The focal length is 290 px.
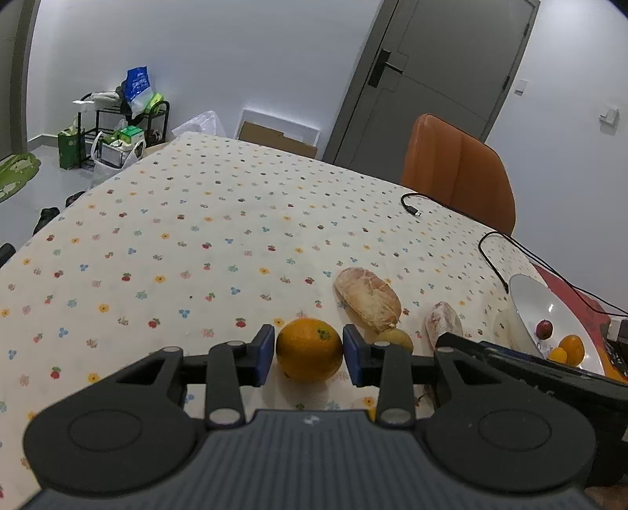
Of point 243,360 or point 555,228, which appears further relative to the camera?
point 555,228

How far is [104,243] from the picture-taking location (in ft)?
0.616

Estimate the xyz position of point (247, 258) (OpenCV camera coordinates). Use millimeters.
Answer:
(-51, -3, 230)

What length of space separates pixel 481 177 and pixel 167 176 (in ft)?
2.399

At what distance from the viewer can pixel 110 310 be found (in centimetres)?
15.0

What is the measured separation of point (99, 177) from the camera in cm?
122.2

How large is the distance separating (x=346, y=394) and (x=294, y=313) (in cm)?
6.7

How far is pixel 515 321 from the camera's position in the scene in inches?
9.14

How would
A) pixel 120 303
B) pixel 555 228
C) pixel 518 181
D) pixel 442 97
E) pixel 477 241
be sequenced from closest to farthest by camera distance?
pixel 120 303 < pixel 477 241 < pixel 555 228 < pixel 518 181 < pixel 442 97

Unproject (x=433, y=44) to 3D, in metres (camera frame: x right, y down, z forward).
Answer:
(0.658, -1.173, 1.145)

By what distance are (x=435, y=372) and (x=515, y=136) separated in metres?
1.653

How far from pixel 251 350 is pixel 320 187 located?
1.015 ft

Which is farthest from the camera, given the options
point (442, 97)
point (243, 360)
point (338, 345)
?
point (442, 97)

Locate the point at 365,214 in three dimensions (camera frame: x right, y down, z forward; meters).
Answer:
(0.068, -0.061, 0.361)

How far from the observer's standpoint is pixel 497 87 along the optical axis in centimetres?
122.3

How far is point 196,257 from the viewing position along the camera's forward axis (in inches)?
8.37

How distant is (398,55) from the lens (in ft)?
3.982

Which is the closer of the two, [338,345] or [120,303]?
[338,345]

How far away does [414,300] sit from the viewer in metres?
0.258

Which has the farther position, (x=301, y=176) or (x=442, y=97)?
(x=442, y=97)

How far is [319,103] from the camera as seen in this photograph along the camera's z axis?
4.660 feet

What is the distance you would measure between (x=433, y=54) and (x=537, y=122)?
0.657 meters

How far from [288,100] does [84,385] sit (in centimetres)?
160.9
